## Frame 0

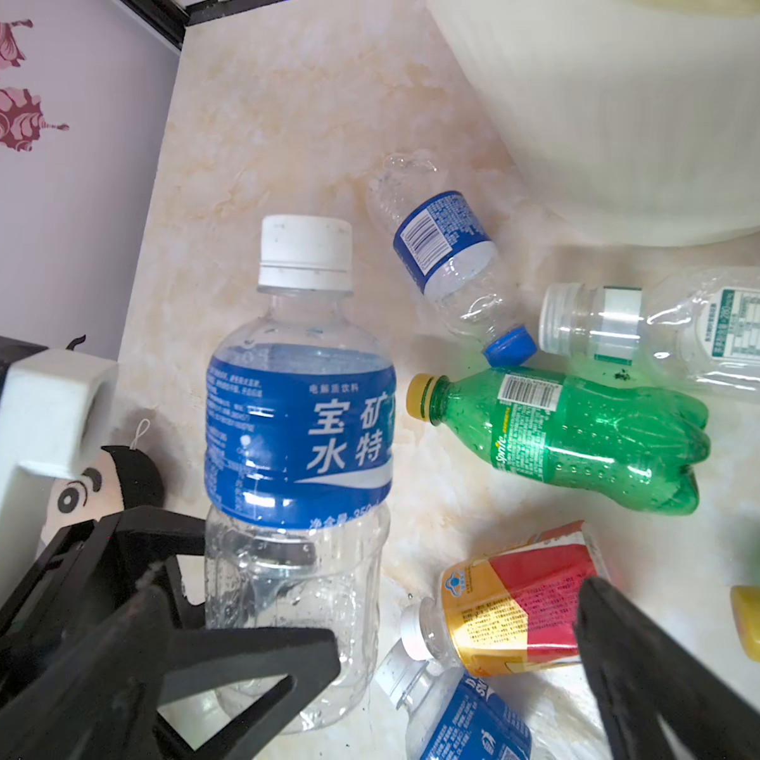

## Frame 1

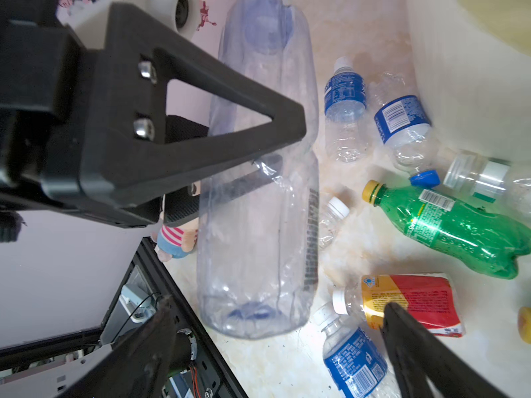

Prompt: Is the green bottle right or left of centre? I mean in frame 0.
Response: right

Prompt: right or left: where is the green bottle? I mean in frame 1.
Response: right

